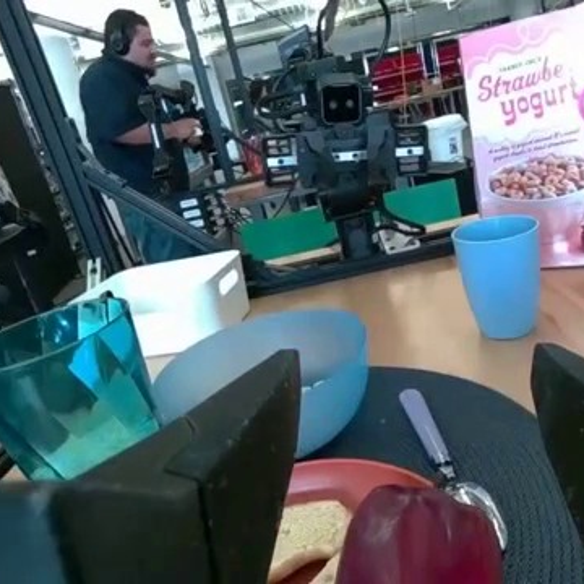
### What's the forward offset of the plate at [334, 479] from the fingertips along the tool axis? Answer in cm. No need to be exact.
Still 17cm.

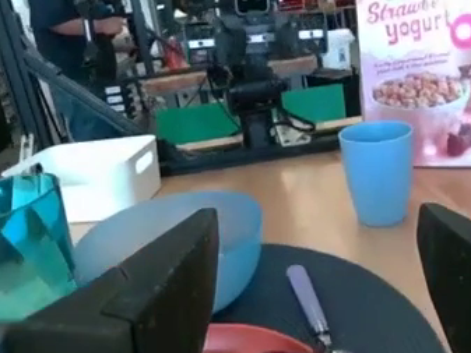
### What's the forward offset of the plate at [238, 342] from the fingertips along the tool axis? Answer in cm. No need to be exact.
Still 16cm.

